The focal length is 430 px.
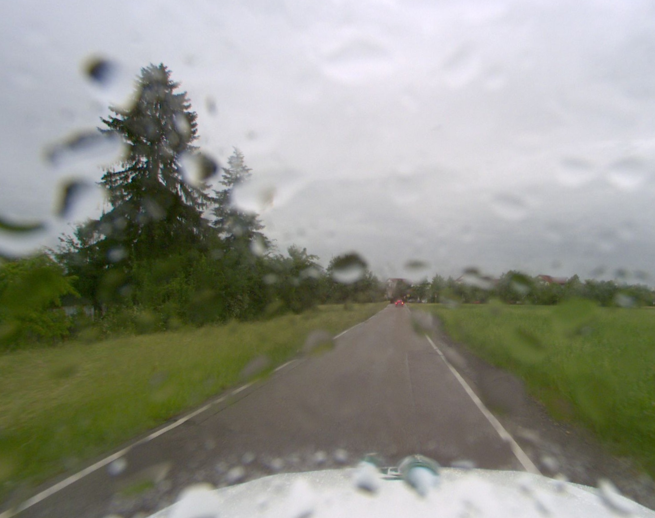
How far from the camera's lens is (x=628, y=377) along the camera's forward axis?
224 inches

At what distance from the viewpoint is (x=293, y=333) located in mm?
14844

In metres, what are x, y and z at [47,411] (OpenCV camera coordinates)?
(-3.36, 1.87, 5.73)

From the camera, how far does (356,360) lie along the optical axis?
11.4m

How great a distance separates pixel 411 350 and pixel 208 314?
17.9 m

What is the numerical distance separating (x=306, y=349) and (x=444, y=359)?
5619 mm

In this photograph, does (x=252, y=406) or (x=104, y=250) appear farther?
(x=104, y=250)

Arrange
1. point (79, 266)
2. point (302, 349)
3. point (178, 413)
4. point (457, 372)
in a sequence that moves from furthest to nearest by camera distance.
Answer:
point (79, 266) → point (302, 349) → point (457, 372) → point (178, 413)

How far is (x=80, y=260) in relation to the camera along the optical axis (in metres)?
32.7

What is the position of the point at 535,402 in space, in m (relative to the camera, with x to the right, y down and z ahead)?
(3.22, 2.19, 6.17)

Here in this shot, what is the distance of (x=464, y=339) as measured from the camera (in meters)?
15.6

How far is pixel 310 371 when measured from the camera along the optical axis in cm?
1000

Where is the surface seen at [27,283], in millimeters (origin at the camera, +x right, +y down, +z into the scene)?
(-10961, 1000, 18059)

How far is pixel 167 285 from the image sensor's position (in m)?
26.6

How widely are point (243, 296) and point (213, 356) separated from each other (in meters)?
24.6

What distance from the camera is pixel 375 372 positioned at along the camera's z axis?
9.48 meters

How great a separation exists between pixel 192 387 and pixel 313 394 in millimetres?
2490

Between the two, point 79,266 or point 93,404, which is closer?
point 93,404

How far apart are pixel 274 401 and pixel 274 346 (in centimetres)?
553

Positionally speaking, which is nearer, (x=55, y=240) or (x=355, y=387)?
(x=355, y=387)

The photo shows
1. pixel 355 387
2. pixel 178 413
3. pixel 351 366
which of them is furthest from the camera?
pixel 351 366

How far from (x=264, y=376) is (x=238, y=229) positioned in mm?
29342

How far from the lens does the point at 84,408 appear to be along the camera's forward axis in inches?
248
